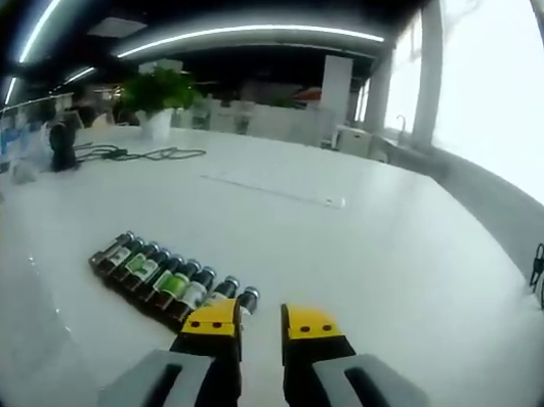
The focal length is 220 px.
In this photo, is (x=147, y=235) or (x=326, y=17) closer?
(x=147, y=235)

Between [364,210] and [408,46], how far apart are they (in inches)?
142.19

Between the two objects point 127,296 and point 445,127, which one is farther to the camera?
point 445,127

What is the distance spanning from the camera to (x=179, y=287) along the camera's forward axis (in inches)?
6.41

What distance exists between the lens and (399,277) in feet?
0.731

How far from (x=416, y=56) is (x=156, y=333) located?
351.5 cm

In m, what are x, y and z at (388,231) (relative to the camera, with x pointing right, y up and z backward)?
(0.197, -0.049, -0.325)

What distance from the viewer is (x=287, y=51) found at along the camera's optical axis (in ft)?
14.014

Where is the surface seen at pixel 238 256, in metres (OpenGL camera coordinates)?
(-0.038, -0.060, -0.239)

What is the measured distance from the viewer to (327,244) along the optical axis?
0.278 meters

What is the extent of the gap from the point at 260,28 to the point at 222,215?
14.874 feet

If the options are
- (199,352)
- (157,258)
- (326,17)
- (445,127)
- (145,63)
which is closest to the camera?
(199,352)

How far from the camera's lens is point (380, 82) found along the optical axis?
367.0cm

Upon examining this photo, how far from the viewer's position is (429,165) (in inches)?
51.24

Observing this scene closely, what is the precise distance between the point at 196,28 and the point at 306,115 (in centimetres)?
388.0

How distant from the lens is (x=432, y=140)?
1681 millimetres

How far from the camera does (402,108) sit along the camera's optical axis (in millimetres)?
2584

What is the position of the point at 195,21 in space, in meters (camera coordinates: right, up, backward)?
(-1.467, 3.516, -2.865)

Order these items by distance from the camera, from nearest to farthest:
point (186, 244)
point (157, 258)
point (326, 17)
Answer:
point (157, 258) < point (186, 244) < point (326, 17)

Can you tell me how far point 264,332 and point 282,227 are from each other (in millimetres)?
170

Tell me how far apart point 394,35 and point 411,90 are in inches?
63.74

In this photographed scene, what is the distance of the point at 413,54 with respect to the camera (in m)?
2.044

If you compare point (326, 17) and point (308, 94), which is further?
point (308, 94)
